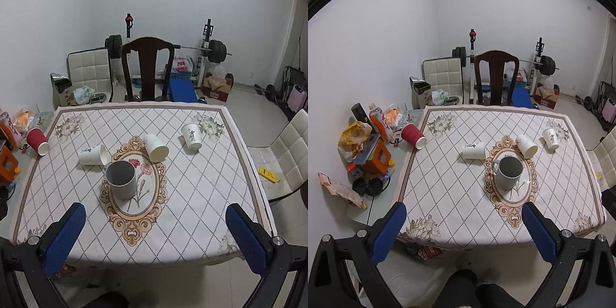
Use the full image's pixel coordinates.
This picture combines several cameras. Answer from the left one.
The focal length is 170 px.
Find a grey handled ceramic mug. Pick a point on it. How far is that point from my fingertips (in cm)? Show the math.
Where the fingertips would meet: pixel (156, 202), depth ≈ 12.9 cm
Grey handled ceramic mug: pixel (121, 179), depth ≈ 48.4 cm
Forward = object depth - fingertip depth = 48.4 - 12.9 = 35.5 cm
Right of the fingertips ≈ -9.8 cm
Down from the fingertips ≈ 3.3 cm
Total distance = √(forward² + right² + down²) = √(35.5² + (-9.8)² + 3.3²) = 37.0 cm
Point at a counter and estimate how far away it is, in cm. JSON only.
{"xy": [200, 202], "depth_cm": 49.9}
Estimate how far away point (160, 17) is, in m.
1.639
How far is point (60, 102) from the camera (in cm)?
112.8
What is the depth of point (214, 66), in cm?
190.2
